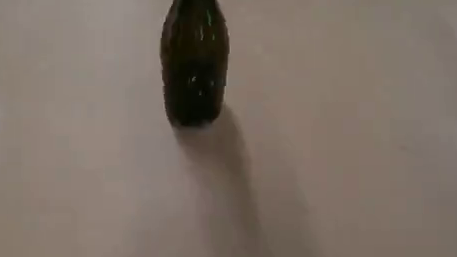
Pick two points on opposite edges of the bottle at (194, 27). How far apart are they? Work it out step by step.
Physical span ≈ 7.4 cm
Edge pixels: (163, 27), (226, 27)
Span in the image = 226 − 163 = 63 px
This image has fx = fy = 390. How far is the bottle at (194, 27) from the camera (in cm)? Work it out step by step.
Depth = focal length × physical span / span in the image = 390 × 7.4 / 63 = 45.8 cm
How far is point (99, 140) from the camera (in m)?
0.556
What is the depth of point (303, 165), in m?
0.535
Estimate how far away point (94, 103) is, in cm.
58.5
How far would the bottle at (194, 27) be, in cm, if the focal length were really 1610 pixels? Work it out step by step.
Depth = focal length × physical span / span in the image = 1610 × 7.4 / 63 = 189.1 cm
